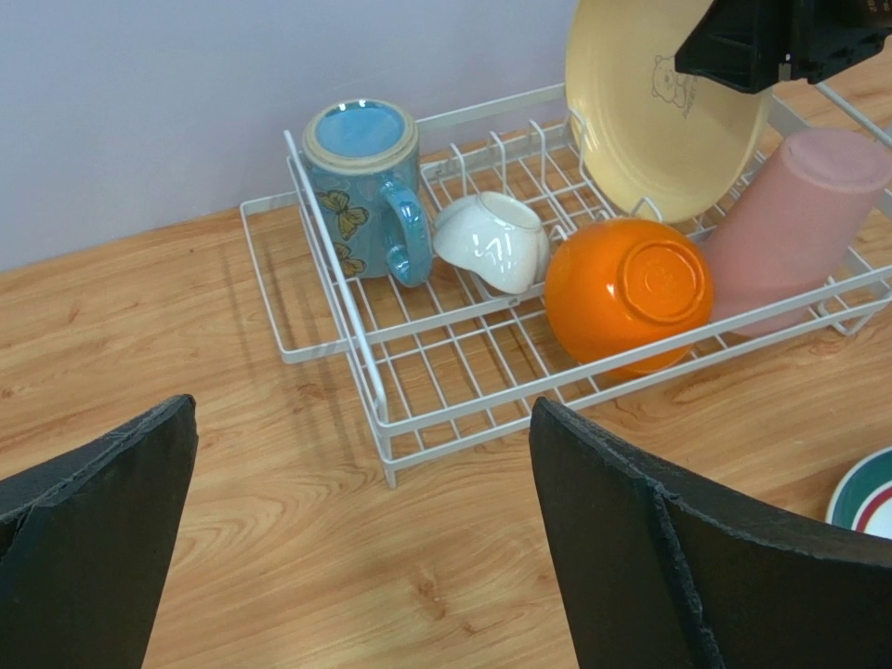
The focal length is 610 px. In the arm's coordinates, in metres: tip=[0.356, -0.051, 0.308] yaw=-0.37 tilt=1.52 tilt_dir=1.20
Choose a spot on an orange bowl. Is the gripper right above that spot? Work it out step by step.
Orange bowl: at (627, 294)
Spot straight below the gripper: (409, 646)
Gap right in the picture ~ 0.151 m
Gap up in the picture ~ 0.181 m
Picture right, in the arm's axes = (cos(yaw), sin(yaw)) = (cos(-0.37), sin(-0.37)) = (0.932, -0.362)
Picture up, in the arm's axes = (-sin(yaw), cos(yaw)) = (0.362, 0.932)
Move = gap right * picture right + gap up * picture up = 0.151 * (0.932, -0.362) + 0.181 * (0.362, 0.932) = (0.206, 0.114) m
Goal = tip + move = (0.356, -0.051) + (0.206, 0.114) = (0.562, 0.063) m
Distance to move = sqrt(0.206**2 + 0.114**2) = 0.235 m
Lined up (within 0.02 m)? 0.235 >= 0.02, so no
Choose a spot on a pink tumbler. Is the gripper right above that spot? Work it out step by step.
Pink tumbler: at (776, 247)
Spot straight below the gripper: (409, 646)
Gap right in the picture ~ 0.251 m
Gap up in the picture ~ 0.208 m
Picture right, in the arm's axes = (cos(yaw), sin(yaw)) = (cos(-0.37), sin(-0.37)) = (0.932, -0.362)
Picture up, in the arm's axes = (-sin(yaw), cos(yaw)) = (0.362, 0.932)
Move = gap right * picture right + gap up * picture up = 0.251 * (0.932, -0.362) + 0.208 * (0.362, 0.932) = (0.309, 0.103) m
Goal = tip + move = (0.356, -0.051) + (0.309, 0.103) = (0.665, 0.052) m
Distance to move = sqrt(0.309**2 + 0.103**2) = 0.326 m
Lined up (within 0.02 m)? 0.326 >= 0.02, so no
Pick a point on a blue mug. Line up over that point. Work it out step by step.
Blue mug: at (362, 133)
Spot straight below the gripper: (409, 646)
Gap right in the picture ~ -0.015 m
Gap up in the picture ~ 0.301 m
Picture right, in the arm's axes = (cos(yaw), sin(yaw)) = (cos(-0.37), sin(-0.37)) = (0.932, -0.362)
Picture up, in the arm's axes = (-sin(yaw), cos(yaw)) = (0.362, 0.932)
Move = gap right * picture right + gap up * picture up = -0.015 * (0.932, -0.362) + 0.301 * (0.362, 0.932) = (0.095, 0.286) m
Goal = tip + move = (0.356, -0.051) + (0.095, 0.286) = (0.451, 0.235) m
Distance to move = sqrt(0.095**2 + 0.286**2) = 0.301 m
Lined up before moving (within 0.02 m)? 0.301 >= 0.02, so no
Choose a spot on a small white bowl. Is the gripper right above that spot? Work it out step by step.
Small white bowl: at (491, 240)
Spot straight below the gripper: (409, 646)
Gap right in the picture ~ 0.073 m
Gap up in the picture ~ 0.246 m
Picture right, in the arm's axes = (cos(yaw), sin(yaw)) = (cos(-0.37), sin(-0.37)) = (0.932, -0.362)
Picture up, in the arm's axes = (-sin(yaw), cos(yaw)) = (0.362, 0.932)
Move = gap right * picture right + gap up * picture up = 0.073 * (0.932, -0.362) + 0.246 * (0.362, 0.932) = (0.157, 0.203) m
Goal = tip + move = (0.356, -0.051) + (0.157, 0.203) = (0.513, 0.152) m
Distance to move = sqrt(0.157**2 + 0.203**2) = 0.257 m
Lined up (within 0.02 m)? 0.257 >= 0.02, so no
